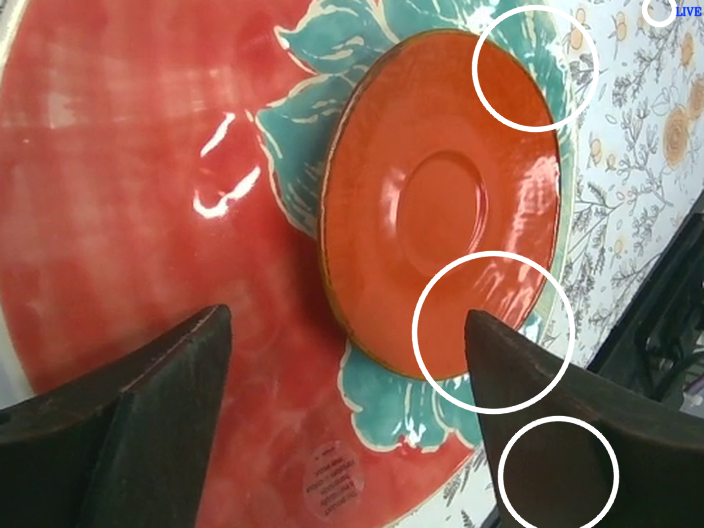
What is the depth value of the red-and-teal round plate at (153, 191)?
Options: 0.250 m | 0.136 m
0.136 m
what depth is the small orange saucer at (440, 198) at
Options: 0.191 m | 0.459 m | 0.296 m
0.191 m
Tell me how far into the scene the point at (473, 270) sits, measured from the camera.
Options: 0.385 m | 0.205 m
0.205 m
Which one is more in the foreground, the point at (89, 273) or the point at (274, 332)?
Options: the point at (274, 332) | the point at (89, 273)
the point at (89, 273)
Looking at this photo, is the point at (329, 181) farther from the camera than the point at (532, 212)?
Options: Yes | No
No
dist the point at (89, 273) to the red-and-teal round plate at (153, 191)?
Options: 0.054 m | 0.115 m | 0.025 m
0.025 m
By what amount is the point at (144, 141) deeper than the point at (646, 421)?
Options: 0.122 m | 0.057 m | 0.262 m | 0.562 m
0.057 m
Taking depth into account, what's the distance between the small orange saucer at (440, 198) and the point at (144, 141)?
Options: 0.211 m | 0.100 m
0.100 m
